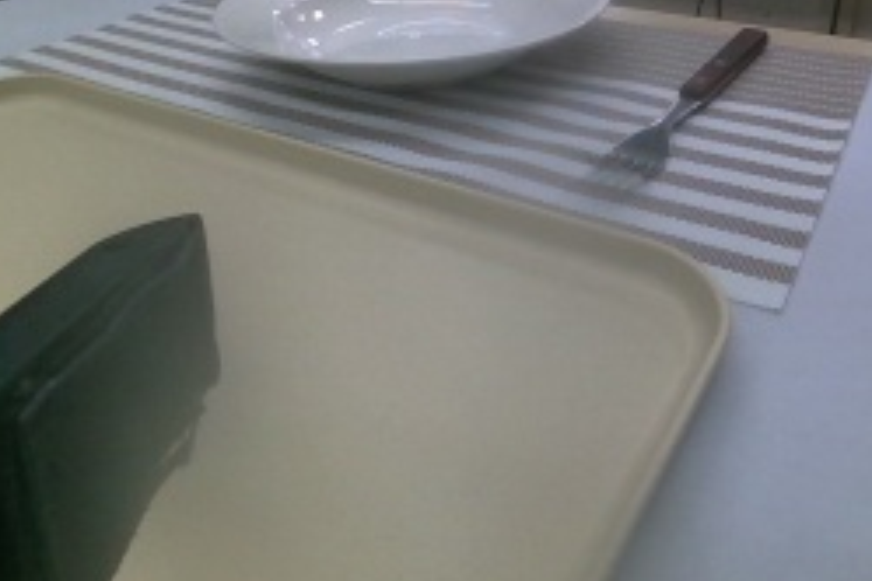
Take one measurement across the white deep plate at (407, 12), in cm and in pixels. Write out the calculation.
True size ~ 19.5 cm
Opposite edges: (215, 17), (593, 17)
Size in pixels = 593 - 215 = 378 px
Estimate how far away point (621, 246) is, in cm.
24.1
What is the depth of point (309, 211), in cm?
28.0
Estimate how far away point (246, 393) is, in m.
0.20
